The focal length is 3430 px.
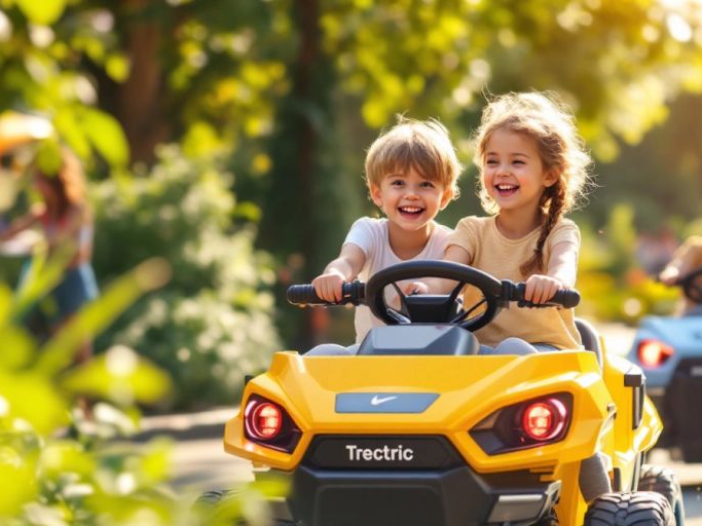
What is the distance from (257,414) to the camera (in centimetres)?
949

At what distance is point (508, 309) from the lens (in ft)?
34.1

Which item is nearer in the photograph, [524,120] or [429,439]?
[429,439]

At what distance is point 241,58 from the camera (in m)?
39.4

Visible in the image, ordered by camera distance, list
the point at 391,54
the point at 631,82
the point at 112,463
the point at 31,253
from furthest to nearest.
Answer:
the point at 631,82
the point at 391,54
the point at 31,253
the point at 112,463

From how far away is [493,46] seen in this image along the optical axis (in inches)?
1881

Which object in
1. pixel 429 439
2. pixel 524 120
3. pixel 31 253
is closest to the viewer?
pixel 429 439

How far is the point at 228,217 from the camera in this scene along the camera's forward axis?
30.4 metres

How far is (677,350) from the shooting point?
16774 mm

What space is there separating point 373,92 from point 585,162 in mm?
28340

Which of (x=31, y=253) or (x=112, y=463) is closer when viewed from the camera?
(x=112, y=463)

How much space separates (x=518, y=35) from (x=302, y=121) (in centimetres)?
415

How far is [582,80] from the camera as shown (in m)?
43.9

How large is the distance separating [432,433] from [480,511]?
0.24 m

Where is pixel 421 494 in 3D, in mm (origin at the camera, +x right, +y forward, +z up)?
(181, 8762, -592)

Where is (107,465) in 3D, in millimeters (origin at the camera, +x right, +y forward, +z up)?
(-392, 5519, -326)

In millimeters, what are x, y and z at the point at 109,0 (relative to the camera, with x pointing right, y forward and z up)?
(-2482, 35286, 2699)

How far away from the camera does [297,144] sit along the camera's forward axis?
3296 centimetres

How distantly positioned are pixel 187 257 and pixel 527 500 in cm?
1833

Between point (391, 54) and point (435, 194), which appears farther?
point (391, 54)

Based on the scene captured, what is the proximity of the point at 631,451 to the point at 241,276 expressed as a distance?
16890 millimetres

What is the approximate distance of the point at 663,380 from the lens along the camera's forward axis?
1672 cm

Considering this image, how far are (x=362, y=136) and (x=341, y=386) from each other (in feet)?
187
